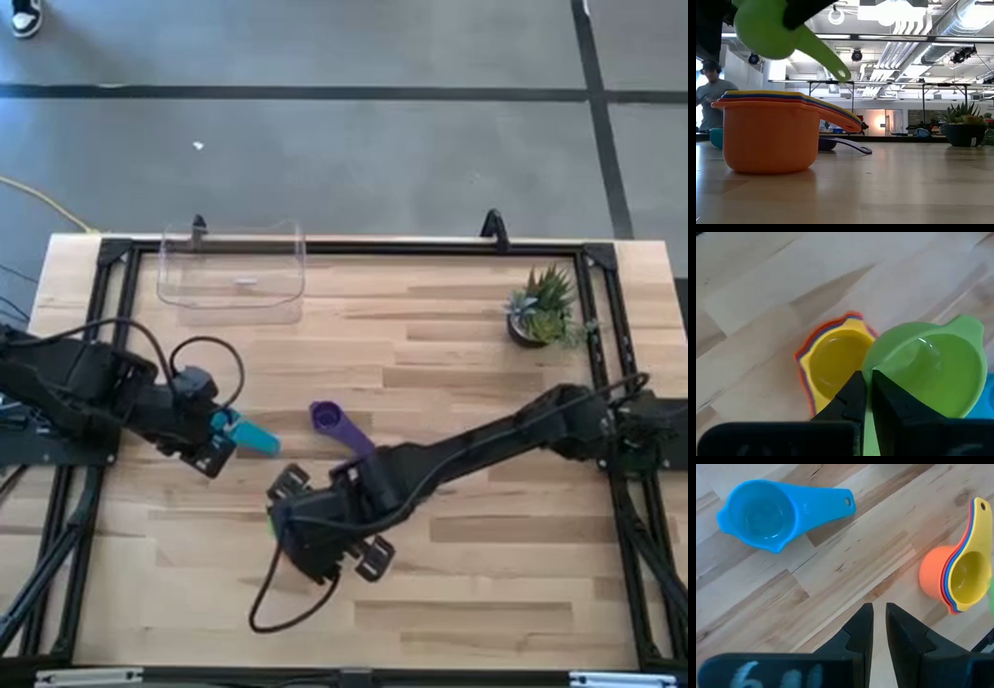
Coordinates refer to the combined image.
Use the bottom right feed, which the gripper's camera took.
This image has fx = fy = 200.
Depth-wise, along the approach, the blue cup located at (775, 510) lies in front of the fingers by one hundred twenty-one millimetres.
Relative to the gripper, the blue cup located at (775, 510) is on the left.
